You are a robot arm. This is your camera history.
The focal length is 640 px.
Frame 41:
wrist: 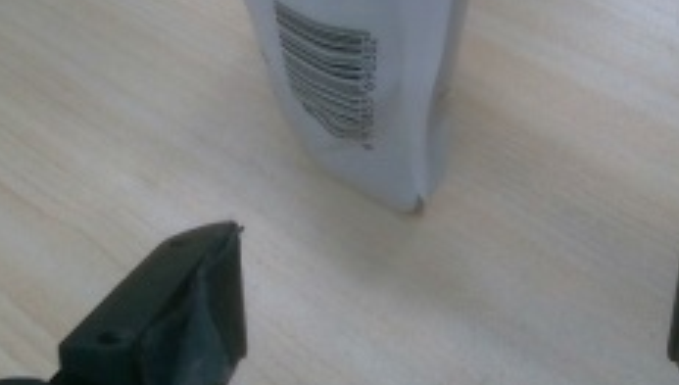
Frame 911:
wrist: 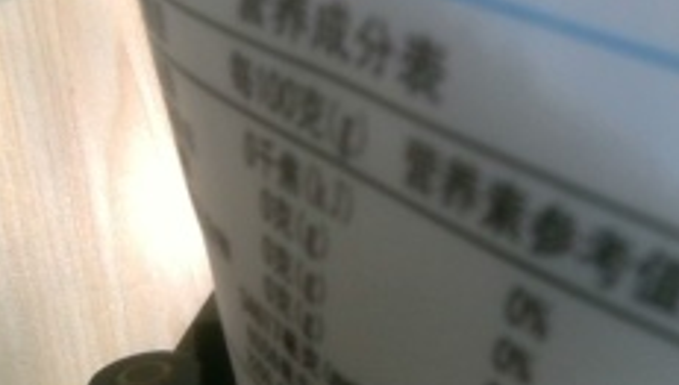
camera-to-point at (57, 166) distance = 171 mm
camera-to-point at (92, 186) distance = 179 mm
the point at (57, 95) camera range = 176 mm
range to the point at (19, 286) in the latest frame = 153 mm
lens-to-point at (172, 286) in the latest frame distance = 198 mm
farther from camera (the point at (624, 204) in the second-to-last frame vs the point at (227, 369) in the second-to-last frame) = the point at (624, 204) in the second-to-last frame
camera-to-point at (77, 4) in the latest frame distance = 191 mm
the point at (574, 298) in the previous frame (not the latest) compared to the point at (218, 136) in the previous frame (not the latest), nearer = the point at (574, 298) in the previous frame (not the latest)
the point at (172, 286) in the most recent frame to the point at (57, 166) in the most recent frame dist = 49 mm
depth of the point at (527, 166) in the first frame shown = 166 mm
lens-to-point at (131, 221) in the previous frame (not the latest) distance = 168 mm
